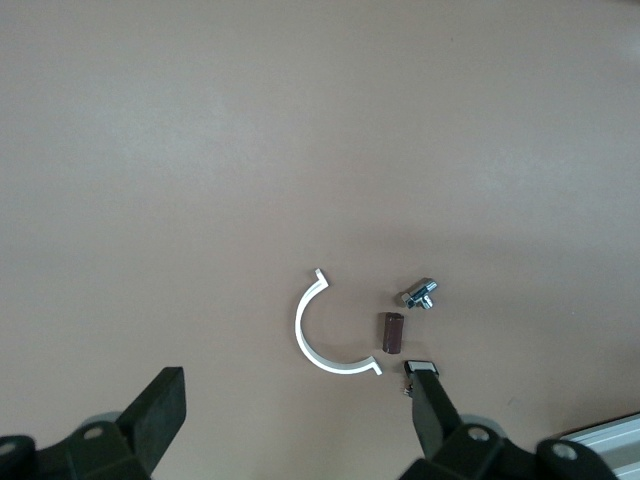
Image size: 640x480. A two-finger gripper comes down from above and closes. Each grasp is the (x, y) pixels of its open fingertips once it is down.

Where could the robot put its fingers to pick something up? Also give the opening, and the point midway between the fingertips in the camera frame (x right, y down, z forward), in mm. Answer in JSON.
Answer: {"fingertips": [[377, 330], [405, 332]], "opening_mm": 46, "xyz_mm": [112, 144, 638]}

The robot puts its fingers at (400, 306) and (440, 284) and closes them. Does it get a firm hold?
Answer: Yes

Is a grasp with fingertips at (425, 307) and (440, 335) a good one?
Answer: No

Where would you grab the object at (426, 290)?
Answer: [[412, 282], [431, 311]]

